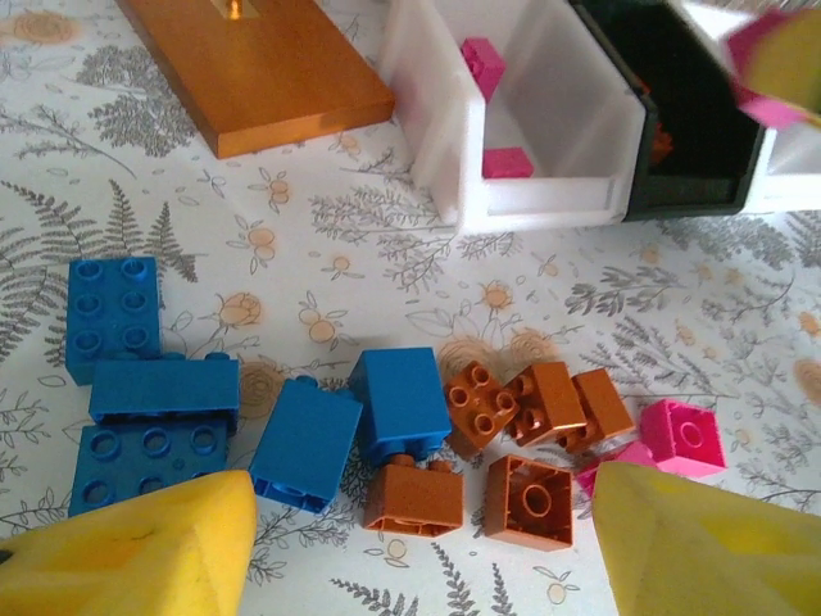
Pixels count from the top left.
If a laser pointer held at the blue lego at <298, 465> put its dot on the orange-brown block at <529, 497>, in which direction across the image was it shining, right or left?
right
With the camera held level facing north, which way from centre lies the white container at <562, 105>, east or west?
east
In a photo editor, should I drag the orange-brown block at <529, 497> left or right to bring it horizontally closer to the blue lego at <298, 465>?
left
